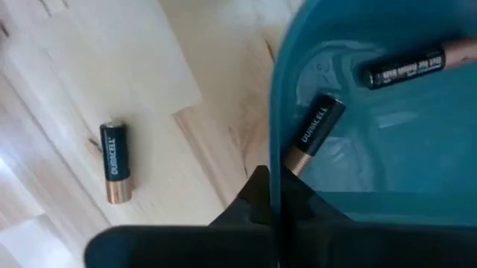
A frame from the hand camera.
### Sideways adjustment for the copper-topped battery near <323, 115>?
right: 3.1 centimeters

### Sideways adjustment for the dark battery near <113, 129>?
left: 7.7 centimeters

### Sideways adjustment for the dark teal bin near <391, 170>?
right: 7.7 centimeters

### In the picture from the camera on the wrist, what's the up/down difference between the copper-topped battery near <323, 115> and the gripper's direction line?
up: 2.3 centimeters

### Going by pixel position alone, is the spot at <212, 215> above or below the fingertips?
below

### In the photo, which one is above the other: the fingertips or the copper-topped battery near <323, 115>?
the copper-topped battery near <323, 115>

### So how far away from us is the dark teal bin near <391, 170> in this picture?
about 14.0 centimeters

